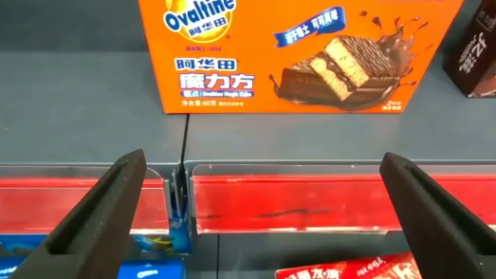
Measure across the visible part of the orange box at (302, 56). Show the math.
Physical size ≈ 16.7 cm
Edges: (152, 56), (431, 56)
Size in the image = 431 − 152 = 279 px
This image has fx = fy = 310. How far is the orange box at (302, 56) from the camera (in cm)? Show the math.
Depth = focal length × physical size / size in the image = 310 × 16.7 / 279 = 18.6 cm
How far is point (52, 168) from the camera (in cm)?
19.3
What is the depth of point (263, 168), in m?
0.189
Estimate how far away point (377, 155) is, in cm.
19.6
